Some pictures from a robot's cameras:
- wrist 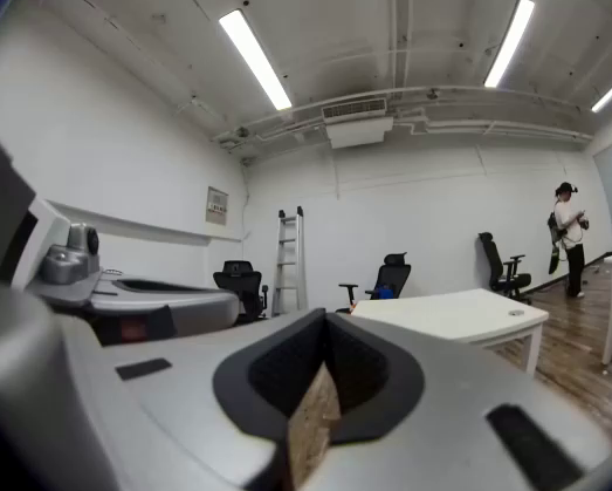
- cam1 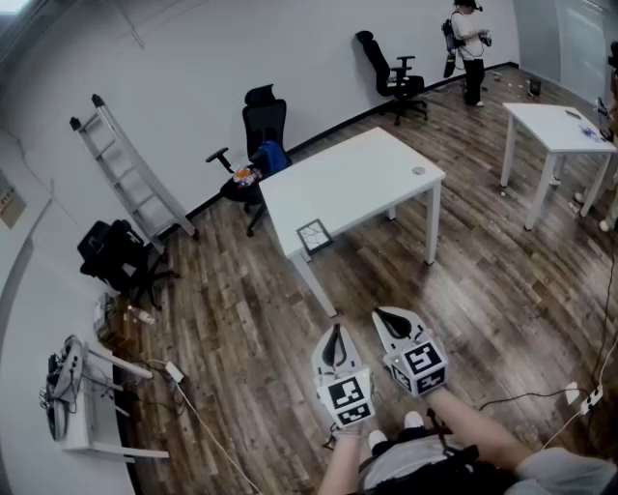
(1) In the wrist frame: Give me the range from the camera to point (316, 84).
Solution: 186cm
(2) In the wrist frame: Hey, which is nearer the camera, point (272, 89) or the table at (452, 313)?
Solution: the table at (452, 313)
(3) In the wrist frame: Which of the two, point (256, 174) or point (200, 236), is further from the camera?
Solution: point (256, 174)
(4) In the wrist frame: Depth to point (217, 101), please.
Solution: 185cm
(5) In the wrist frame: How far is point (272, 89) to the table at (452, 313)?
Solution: 238cm
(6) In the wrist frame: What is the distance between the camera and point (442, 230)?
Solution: 214cm
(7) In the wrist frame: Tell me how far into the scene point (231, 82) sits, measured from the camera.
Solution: 159cm
